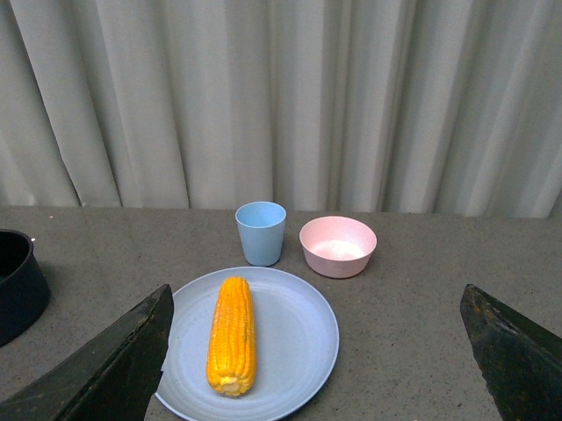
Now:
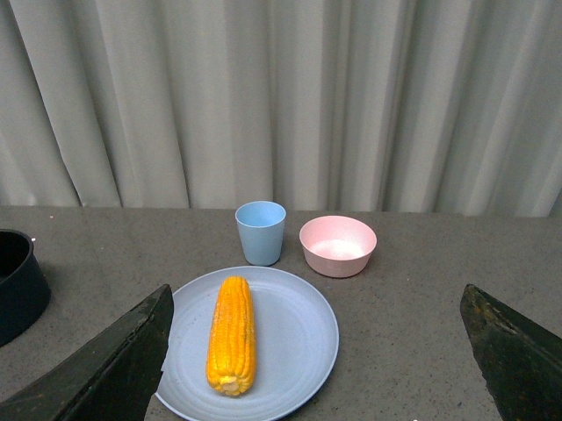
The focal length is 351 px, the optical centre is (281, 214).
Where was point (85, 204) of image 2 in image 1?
[85, 204]
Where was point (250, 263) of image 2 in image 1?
[250, 264]
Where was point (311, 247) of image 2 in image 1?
[311, 248]
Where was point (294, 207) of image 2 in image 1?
[294, 207]
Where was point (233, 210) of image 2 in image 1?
[233, 210]
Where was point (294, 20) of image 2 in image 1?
[295, 21]
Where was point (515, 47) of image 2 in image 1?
[515, 48]
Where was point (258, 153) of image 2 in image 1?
[258, 153]
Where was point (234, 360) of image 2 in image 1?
[234, 360]
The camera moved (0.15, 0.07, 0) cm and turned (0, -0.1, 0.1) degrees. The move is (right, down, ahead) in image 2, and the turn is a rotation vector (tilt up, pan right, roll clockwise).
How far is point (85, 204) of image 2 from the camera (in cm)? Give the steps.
Same point in image 1: (85, 204)
Lens distortion: small
Without the rotation = (85, 204) rotated by (0, 0.1, -0.1) degrees = (86, 204)
Parallax in x = 86 - 85 = 1 px, too small to triangulate
Estimated depth ≈ 72.1 cm
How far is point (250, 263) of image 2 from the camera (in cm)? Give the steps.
Same point in image 1: (250, 264)
Lens distortion: small
Without the rotation = (250, 264) rotated by (0, 0.1, -0.1) degrees = (251, 264)
Parallax in x = 251 - 250 = 1 px, too small to triangulate
Estimated depth ≈ 56.1 cm
